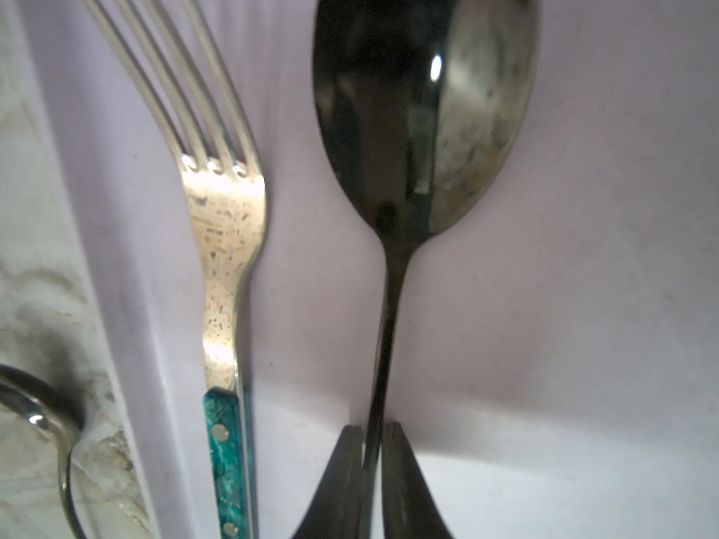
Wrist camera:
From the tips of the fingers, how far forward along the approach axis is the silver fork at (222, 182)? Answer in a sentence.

It's 13 mm.

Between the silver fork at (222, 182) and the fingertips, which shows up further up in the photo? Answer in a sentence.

In the photo, the silver fork at (222, 182) appears further up.

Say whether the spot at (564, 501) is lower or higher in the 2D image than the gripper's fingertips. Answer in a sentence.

In the 2D image, the spot at (564, 501) appears lower than the gripper's fingertips.

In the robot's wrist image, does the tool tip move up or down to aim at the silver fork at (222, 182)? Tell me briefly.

Up, in its own frame.

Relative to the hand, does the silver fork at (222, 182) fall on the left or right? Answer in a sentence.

The answer is left.

